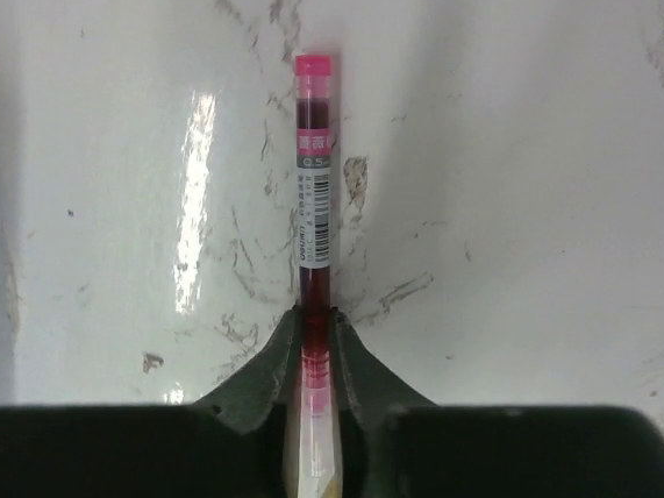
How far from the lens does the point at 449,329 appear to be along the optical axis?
15.0cm

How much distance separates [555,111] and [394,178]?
0.152 feet

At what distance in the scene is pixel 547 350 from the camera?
150 mm

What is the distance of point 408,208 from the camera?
0.137 metres

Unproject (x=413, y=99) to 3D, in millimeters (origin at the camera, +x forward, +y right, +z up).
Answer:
(126, 22, 41)

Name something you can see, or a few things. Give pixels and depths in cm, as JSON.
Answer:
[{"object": "red pen", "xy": [314, 177], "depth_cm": 12.9}]

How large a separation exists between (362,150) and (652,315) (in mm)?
105

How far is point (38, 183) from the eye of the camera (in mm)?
143

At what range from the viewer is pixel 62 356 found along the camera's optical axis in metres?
0.167

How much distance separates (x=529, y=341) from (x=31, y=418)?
5.75 inches

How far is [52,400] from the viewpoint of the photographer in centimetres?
17.5

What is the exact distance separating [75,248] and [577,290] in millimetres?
163

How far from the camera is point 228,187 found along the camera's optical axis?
139 mm

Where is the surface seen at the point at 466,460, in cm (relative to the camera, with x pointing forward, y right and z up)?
(3.2, 1.0, -1.5)

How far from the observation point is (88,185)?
0.466 ft

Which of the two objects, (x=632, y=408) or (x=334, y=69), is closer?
(x=334, y=69)

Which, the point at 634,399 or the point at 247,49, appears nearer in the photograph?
the point at 247,49

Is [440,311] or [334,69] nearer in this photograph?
[334,69]
